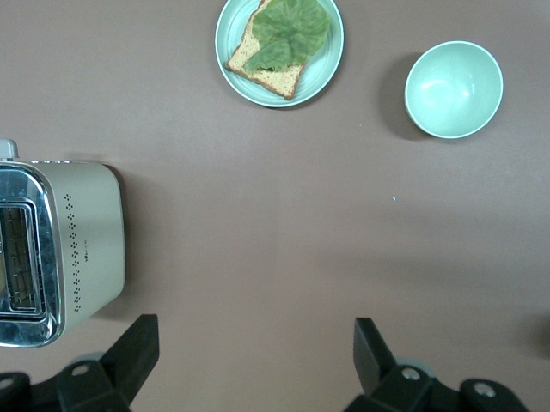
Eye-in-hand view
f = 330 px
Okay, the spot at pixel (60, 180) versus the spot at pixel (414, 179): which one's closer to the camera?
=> The spot at pixel (60, 180)
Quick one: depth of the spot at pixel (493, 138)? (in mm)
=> 527 mm
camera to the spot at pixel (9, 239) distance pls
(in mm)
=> 437 mm
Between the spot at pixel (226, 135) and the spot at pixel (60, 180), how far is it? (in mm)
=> 252 mm
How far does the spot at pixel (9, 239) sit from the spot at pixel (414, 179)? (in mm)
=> 597 mm
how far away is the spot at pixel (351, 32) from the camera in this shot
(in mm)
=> 523 mm
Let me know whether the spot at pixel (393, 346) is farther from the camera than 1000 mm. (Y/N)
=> N
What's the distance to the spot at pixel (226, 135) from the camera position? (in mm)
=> 562 mm
